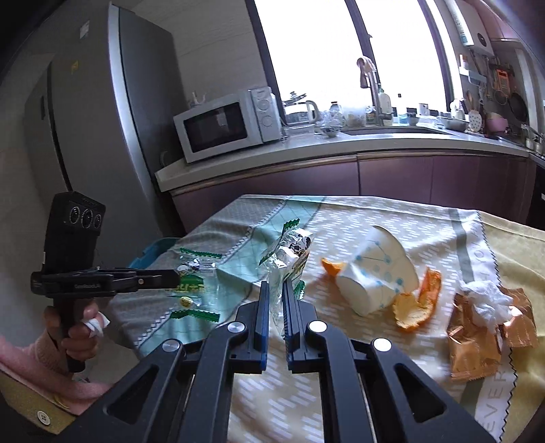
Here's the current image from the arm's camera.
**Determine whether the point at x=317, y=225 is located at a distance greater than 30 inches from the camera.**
no

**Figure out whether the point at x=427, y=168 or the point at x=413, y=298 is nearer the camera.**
It's the point at x=413, y=298.

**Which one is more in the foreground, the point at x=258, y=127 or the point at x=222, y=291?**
the point at x=222, y=291

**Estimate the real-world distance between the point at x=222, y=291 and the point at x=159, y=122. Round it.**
My estimate is 35 inches.

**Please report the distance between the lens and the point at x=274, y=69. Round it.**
I'd estimate 40 inches.

